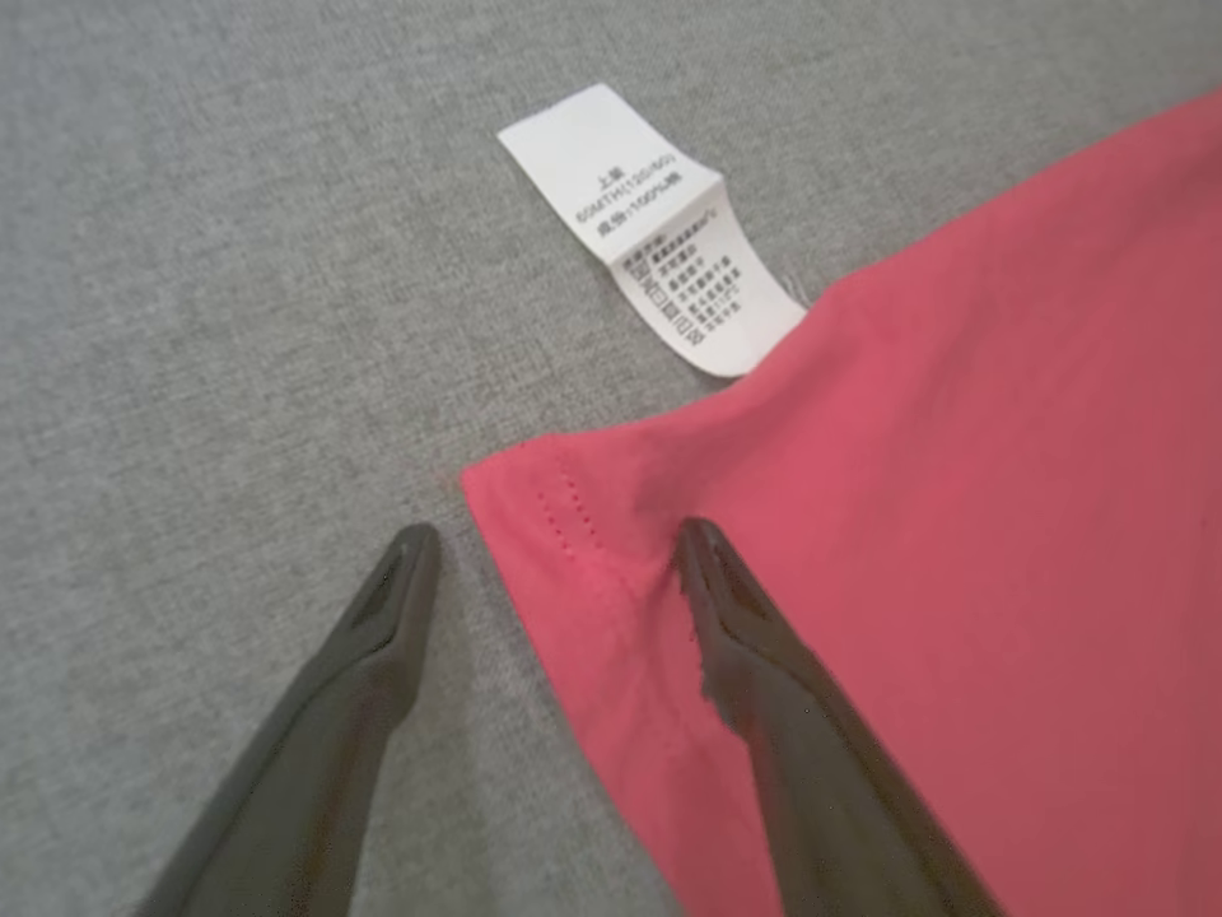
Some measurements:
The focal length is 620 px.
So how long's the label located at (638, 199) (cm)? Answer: 6.0 centimeters.
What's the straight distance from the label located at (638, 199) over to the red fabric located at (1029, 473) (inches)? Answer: 3.6 inches.
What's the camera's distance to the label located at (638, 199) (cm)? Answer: 11.3 centimeters.
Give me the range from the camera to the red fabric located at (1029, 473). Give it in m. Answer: 0.120 meters.
